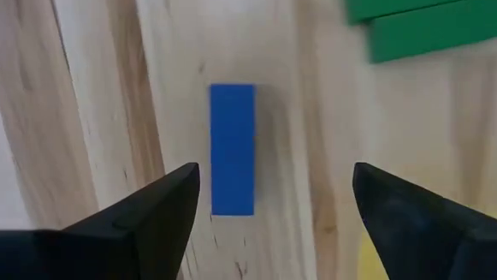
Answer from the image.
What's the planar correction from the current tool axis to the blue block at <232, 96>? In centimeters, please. Move 2.1 cm to the left and 2.4 cm up.
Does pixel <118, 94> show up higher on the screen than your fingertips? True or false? True.
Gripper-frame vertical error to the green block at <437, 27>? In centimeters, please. Go 5.6 cm up.
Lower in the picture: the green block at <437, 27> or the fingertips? The fingertips are lower in the picture.
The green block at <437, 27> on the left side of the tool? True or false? false
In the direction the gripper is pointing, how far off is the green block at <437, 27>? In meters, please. 0.066 m.
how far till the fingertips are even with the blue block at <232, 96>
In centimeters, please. About 3.5 cm, forward only.
